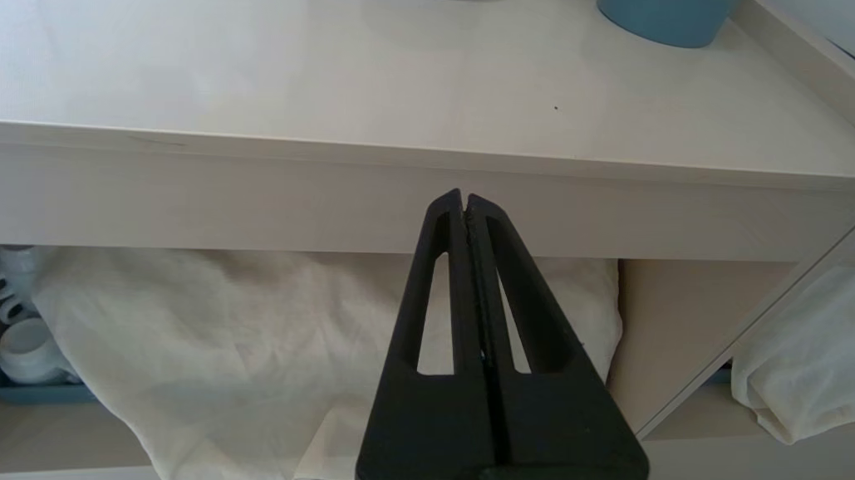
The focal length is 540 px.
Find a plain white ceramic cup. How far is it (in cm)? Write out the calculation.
Position in the image: (35, 363)
Edge pixels: (11, 326), (46, 384)
Size in the image = sqrt((46 - 11)^2 + (384 - 326)^2) = 68 px
Physical size ≈ 7.9 cm
Depth = focal length * physical size / size in the image = 540 * 7.9 / 68 = 62.7 cm
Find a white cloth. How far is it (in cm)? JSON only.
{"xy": [223, 345], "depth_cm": 61.9}
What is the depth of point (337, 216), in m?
0.361
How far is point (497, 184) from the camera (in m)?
0.355
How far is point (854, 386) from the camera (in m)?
0.807
